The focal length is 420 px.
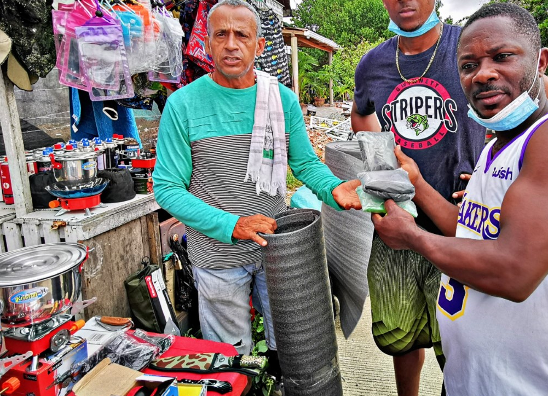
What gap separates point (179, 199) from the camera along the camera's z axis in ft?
6.54

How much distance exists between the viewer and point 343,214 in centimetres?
291

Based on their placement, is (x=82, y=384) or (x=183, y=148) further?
(x=183, y=148)

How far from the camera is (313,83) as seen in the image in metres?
21.4

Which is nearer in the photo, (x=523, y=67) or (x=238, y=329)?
(x=523, y=67)

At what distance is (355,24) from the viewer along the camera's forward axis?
39143 mm

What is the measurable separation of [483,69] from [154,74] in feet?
9.28

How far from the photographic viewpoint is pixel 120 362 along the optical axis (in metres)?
1.81

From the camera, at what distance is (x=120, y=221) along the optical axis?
2684mm

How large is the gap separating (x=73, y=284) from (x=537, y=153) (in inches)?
64.3

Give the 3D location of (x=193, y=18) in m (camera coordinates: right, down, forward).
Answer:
(-0.81, -1.80, 4.23)

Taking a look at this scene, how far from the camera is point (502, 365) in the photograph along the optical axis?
1.25 m

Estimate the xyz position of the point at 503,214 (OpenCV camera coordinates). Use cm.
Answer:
(63, 5, 112)

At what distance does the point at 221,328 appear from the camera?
2.33 meters

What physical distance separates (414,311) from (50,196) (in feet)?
7.19

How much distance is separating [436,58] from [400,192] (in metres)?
0.90

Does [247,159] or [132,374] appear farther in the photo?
[247,159]

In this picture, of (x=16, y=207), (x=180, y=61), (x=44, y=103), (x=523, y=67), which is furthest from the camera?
(x=44, y=103)

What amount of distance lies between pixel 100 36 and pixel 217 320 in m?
1.91

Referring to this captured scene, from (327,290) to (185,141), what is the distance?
981 millimetres

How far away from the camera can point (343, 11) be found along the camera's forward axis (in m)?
39.5

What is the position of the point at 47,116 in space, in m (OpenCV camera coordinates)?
(-3.13, -1.13, 5.99)

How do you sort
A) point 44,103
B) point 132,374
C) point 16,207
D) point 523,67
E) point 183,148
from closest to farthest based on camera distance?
point 523,67
point 132,374
point 183,148
point 16,207
point 44,103
